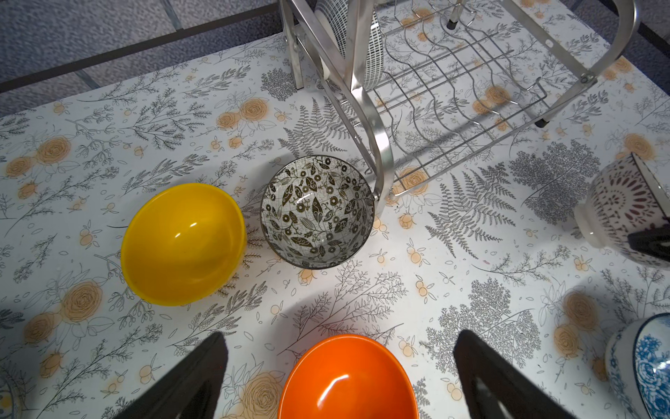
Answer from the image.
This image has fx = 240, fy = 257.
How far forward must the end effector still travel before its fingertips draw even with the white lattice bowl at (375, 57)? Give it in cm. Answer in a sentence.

In the pointing direction, the distance still to close between the jaws and the white lattice bowl at (375, 57) is 22.2 cm.

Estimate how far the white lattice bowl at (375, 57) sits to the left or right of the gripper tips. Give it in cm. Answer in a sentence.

The lateral shift required before the jaws line up with the white lattice bowl at (375, 57) is 3.8 cm right.

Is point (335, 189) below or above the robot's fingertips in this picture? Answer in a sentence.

In the picture, point (335, 189) is above the robot's fingertips.

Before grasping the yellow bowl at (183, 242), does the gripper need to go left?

yes

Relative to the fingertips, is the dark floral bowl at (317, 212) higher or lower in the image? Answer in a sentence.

The dark floral bowl at (317, 212) is higher in the image.

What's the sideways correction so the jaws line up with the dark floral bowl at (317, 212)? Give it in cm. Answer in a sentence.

The side offset from the fingertips to the dark floral bowl at (317, 212) works out to 2.6 cm left.

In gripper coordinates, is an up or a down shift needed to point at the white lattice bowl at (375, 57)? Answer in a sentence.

To aim directly at the white lattice bowl at (375, 57), the end effector must shift, in its own frame, up.

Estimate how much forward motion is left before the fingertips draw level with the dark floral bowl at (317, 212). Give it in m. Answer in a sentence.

In the gripper's forward direction, the gap from the tips to the dark floral bowl at (317, 212) measures 0.197 m.

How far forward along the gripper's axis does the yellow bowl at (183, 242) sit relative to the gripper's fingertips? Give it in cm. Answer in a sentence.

Ignoring sideways offset, the yellow bowl at (183, 242) is ahead of the fingertips along the tool axis by 15.6 cm.

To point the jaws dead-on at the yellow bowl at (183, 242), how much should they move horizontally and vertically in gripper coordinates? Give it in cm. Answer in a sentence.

To center the yellow bowl at (183, 242) on the tool axis, the gripper moves 17.3 cm left and 6.3 cm down.

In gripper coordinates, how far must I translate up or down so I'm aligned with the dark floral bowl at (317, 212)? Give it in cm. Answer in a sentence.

The up/down offset of the dark floral bowl at (317, 212) from the tool axis, in the end effector's frame, is 4.9 cm down.

